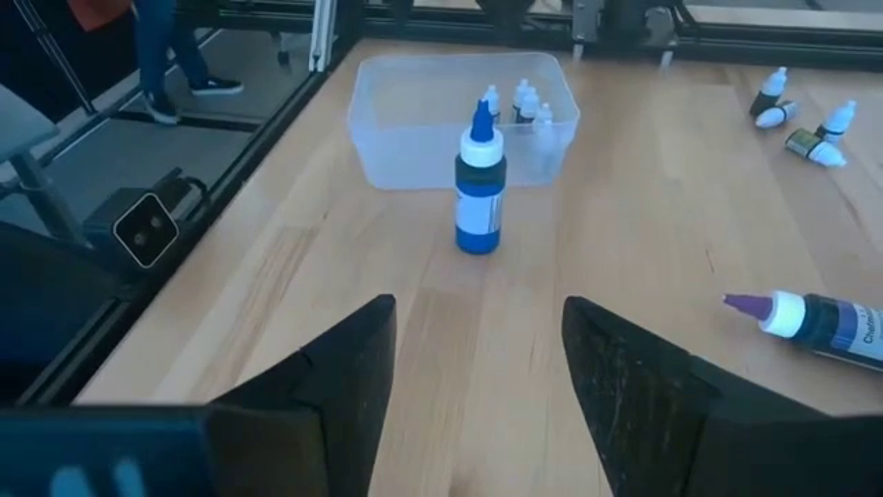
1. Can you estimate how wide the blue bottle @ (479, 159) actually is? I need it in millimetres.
About 33 millimetres.
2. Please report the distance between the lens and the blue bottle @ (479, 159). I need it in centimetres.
About 28.3 centimetres.
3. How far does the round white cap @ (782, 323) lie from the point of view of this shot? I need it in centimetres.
About 26.7 centimetres.
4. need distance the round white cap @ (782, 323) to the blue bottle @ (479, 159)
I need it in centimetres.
About 21.1 centimetres.
